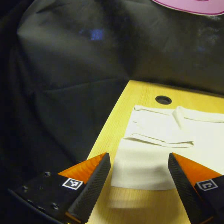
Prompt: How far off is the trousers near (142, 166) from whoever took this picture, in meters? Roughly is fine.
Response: Approx. 0.18 meters

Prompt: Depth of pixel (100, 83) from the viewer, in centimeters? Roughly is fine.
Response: Approx. 42 centimeters

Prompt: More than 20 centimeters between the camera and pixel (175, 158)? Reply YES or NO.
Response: NO

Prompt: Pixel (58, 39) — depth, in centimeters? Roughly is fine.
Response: Approx. 30 centimeters

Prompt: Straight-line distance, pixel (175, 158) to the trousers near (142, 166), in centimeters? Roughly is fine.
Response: Approx. 8 centimeters

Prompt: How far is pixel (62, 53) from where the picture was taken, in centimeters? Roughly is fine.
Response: Approx. 33 centimeters

